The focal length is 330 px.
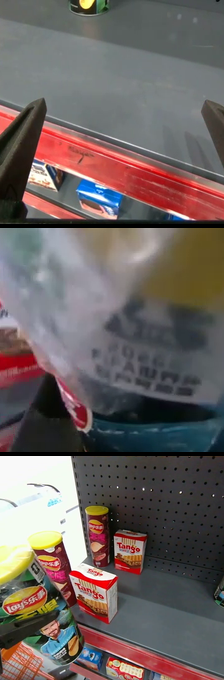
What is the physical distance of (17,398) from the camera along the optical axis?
27.5 cm

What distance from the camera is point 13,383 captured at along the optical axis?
282mm

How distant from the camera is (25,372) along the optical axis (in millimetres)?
277

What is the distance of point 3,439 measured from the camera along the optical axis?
10.21 inches
